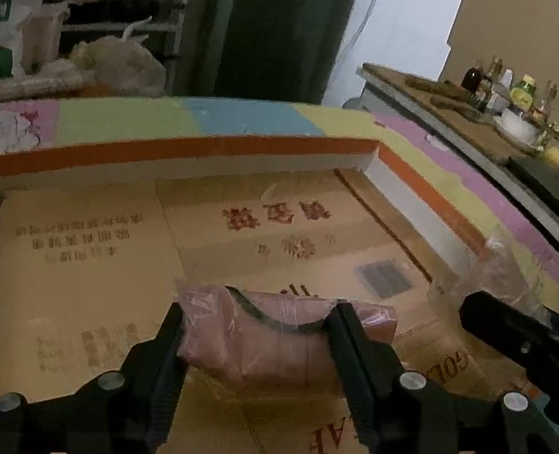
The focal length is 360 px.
Please tell me the depth of the spot at pixel (246, 50) as seen from the camera.
A: 4.32 meters
B: 1.66 meters
C: 2.68 meters
D: 6.96 meters
-> B
Camera distance of the spot at pixel (321, 62)?
A: 0.45 meters
B: 1.93 meters
C: 0.93 meters
-> B
Which is farther from the spot the photo was taken from, the spot at pixel (238, 74) or the spot at pixel (95, 269)?
A: the spot at pixel (95, 269)
B: the spot at pixel (238, 74)
-> B
depth of the spot at pixel (375, 53)
A: 1.70 meters
B: 0.55 meters
C: 0.97 meters
D: 0.31 meters
-> A
The spot at pixel (375, 53) is how far from the spot at pixel (246, 50)?
A: 0.68 meters
B: 0.17 meters
C: 0.08 meters
D: 0.34 meters
-> A
what depth is the spot at pixel (12, 129) at
A: 0.23 meters
B: 0.05 meters
C: 0.14 meters
D: 0.09 meters
-> A
